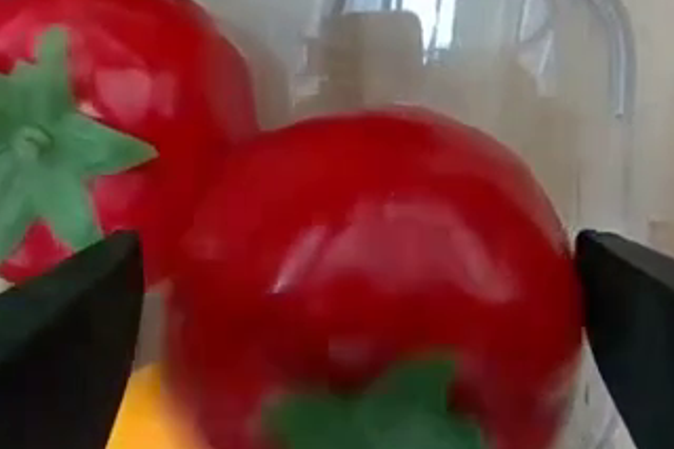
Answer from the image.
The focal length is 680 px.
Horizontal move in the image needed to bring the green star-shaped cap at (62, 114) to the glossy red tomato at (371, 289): right.
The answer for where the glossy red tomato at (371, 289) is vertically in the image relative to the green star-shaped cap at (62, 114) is down.
